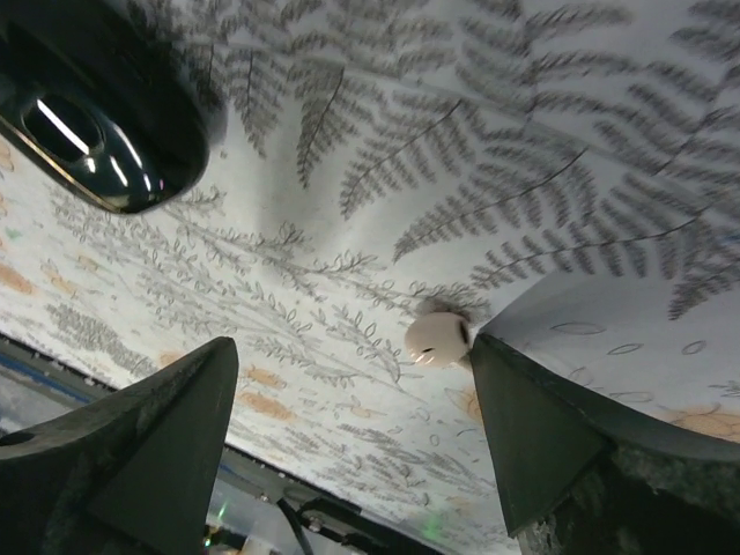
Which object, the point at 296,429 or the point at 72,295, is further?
the point at 296,429

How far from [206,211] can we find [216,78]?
4.8cm

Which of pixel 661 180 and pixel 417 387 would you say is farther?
pixel 417 387

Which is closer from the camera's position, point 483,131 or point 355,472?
point 483,131

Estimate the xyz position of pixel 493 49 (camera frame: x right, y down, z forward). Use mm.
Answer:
(20, -38, 83)

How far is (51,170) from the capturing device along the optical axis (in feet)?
0.369

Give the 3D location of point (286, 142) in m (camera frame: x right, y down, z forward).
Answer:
(-0.019, -0.031, 0.115)

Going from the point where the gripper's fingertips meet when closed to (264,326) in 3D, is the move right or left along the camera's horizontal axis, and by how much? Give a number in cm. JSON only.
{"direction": "left", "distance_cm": 3.6}

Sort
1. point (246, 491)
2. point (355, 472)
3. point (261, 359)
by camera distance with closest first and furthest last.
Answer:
point (261, 359), point (355, 472), point (246, 491)

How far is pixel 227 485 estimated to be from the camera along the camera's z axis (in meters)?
0.479

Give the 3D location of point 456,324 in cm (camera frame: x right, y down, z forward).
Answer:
(2.4, 1.3, 14.2)

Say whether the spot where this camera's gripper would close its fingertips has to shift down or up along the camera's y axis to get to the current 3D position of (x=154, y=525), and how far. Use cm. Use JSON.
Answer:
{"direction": "down", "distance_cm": 2.5}

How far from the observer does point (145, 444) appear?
0.084m

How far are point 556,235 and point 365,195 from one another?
44 mm

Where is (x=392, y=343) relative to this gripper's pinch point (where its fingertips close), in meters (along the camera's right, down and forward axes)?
(0.012, 0.002, 0.020)

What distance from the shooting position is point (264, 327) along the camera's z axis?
0.192 m

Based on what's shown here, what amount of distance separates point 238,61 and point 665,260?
3.83 inches

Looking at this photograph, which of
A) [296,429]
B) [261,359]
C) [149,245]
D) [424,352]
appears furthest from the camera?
[296,429]

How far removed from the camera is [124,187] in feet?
0.362

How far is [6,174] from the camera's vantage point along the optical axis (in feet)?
0.551

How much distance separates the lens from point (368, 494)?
333mm

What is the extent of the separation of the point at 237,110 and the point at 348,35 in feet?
0.113

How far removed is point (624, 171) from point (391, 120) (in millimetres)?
45

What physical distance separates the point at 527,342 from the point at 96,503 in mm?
113

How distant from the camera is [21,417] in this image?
0.639 meters

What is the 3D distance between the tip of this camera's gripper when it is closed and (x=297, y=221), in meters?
0.041

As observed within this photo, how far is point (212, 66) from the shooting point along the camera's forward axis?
4.11 inches
